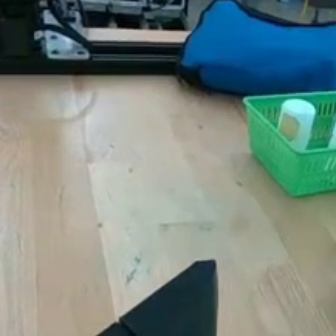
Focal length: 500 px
The distance from the camera to point (x=174, y=231) is 15.9 in.
The distance from the camera to point (x=30, y=109) is 22.4 in.
The depth of point (x=214, y=245) is 15.5 in.
